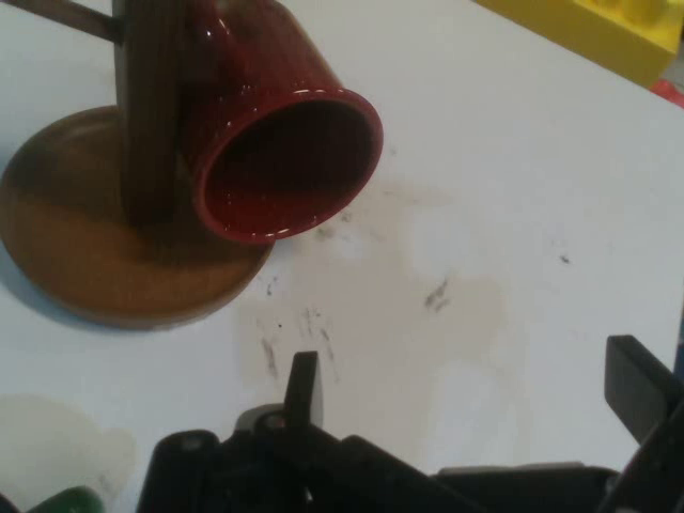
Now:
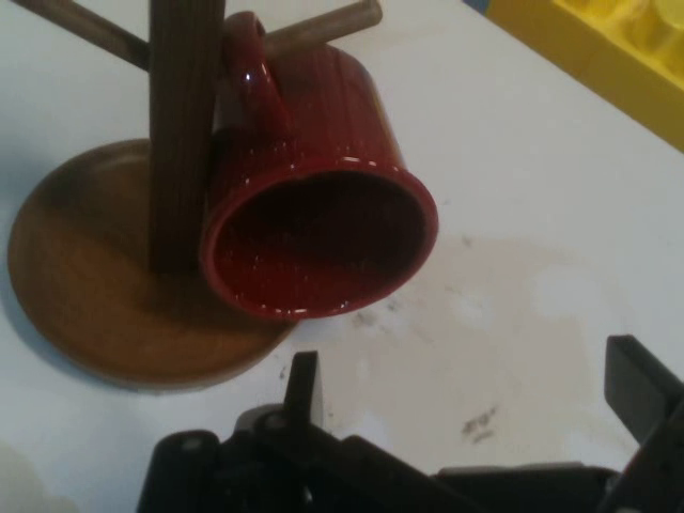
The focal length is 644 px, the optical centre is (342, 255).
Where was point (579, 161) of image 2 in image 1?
[471, 64]
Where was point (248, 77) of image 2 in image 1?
[209, 33]
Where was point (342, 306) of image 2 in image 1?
[313, 221]
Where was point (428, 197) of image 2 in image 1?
[371, 109]
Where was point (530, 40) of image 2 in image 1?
out of view
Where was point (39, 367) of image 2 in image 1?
[56, 327]
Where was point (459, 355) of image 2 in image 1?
[408, 247]
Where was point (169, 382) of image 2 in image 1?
[177, 315]
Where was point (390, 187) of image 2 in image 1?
[333, 111]
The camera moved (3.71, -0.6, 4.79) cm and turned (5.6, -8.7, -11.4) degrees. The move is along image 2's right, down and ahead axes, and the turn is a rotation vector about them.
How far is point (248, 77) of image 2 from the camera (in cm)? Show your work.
Same point in image 1: (209, 33)
Lens distortion: small
Without the rotation = (209, 33) rotated by (-5.6, 8.7, 11.4) degrees = (349, 92)
Parallax in x = 349 - 248 = 101 px
Pixels from centre = 349 - 342 = 7 px
Depth = (focal length · move right - pixels from centre · move ahead) / parallax = (644 · 3.71 - 7 · 4.79) / 101 = (2389.24 - 33.53) / 101 = 2355.71 / 101 = 23.3 cm
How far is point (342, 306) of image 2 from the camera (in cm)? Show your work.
Same point in image 1: (313, 221)
Lens distortion: small
Without the rotation = (313, 221) rotated by (-5.6, 8.7, 11.4) degrees = (412, 288)
Parallax in x = 412 - 342 = 70 px
Pixels from centre = 412 - 342 = 70 px
Depth = (focal length · move right - pixels from centre · move ahead) / parallax = (644 · 3.71 - 70 · 4.79) / 70 = (2389.24 - 335.3) / 70 = 2053.94 / 70 = 29.3 cm
